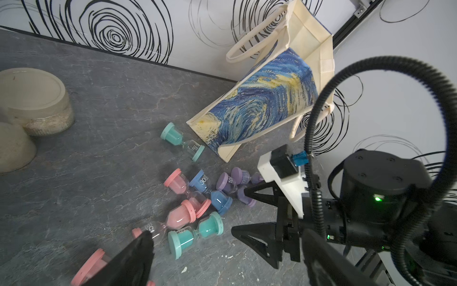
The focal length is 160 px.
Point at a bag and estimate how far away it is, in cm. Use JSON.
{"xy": [275, 94], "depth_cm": 33.6}
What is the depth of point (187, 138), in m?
0.431
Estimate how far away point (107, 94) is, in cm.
37.7
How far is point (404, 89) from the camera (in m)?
0.526
